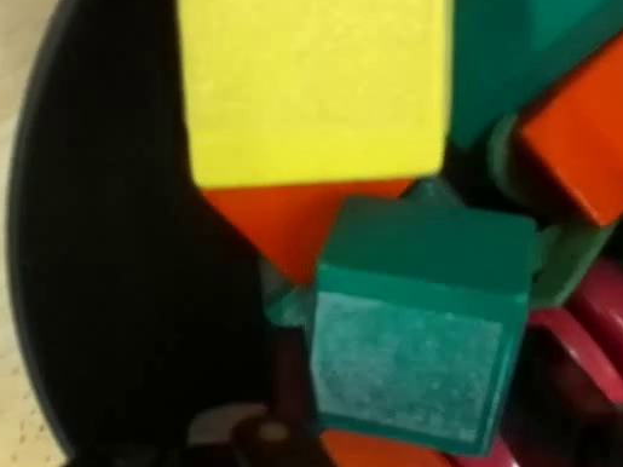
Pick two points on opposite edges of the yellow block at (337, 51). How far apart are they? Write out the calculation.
Actual span ≈ 3.7 cm
Edges: (182, 51), (450, 51)
Span in the image = 450 − 182 = 268 px
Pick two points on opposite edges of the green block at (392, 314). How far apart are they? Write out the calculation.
Actual span ≈ 3.2 cm
Edges: (316, 299), (520, 341)
Span in the image = √((520 − 316)² + (341 − 299)²) = 208 px
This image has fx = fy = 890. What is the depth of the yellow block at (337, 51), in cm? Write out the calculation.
Depth = focal length × actual span ÷ span in the image = 890 × 3.7 ÷ 268 = 12.3 cm
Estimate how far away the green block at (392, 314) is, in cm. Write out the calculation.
Depth = focal length × actual span ÷ span in the image = 890 × 3.2 ÷ 208 = 13.7 cm
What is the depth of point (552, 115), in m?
0.151
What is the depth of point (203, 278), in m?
0.179
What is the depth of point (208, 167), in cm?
12.8
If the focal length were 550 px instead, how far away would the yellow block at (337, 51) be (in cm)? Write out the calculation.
Depth = focal length × actual span ÷ span in the image = 550 × 3.7 ÷ 268 = 7.6 cm
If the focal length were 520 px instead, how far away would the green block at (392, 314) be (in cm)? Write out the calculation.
Depth = focal length × actual span ÷ span in the image = 520 × 3.2 ÷ 208 = 8.0 cm
